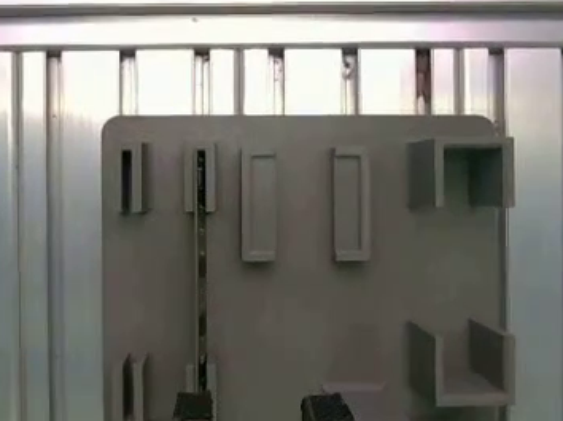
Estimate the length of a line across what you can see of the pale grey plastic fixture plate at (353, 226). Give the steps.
True size ≈ 20.7 cm
Edges: (105, 322), (500, 322)
Size in pixels = 500 - 105 = 395 px
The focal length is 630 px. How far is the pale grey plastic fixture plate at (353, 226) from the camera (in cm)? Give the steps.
Depth = focal length * true size / size in pixels = 630 * 20.7 / 395 = 33.0 cm
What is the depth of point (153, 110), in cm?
33.8
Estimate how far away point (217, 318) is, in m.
0.328
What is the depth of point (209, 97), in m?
0.340
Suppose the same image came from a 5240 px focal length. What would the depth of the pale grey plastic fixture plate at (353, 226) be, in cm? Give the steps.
Depth = focal length * true size / size in pixels = 5240 * 20.7 / 395 = 274.6 cm
